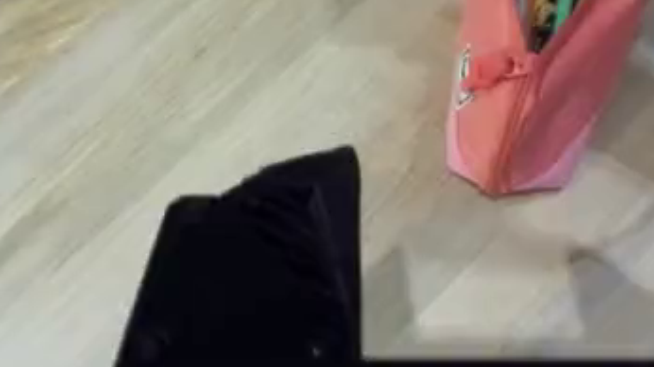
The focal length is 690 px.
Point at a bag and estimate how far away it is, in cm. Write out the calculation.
Pixel: (560, 36)
Edges: (466, 3), (635, 34)
Apparent span = sqrt((635 - 466)^2 + (34 - 3)^2) = 172 px
True span ≈ 10.0 cm
Distance from the camera = focal length * true span / apparent span = 690 * 10.0 / 172 = 40.1 cm
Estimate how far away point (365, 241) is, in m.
0.43
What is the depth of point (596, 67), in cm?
39.2
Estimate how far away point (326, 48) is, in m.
0.48
